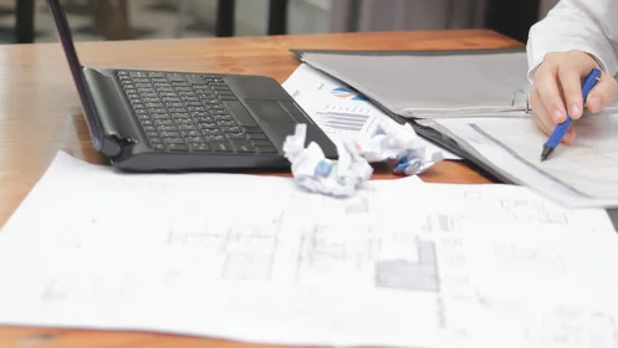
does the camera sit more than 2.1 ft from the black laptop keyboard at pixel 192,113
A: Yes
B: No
A

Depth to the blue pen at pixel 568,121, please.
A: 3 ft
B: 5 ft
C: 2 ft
B

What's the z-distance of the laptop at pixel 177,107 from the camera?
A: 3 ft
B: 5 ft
B

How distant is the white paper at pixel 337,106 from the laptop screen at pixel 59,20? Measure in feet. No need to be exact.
1 ft.

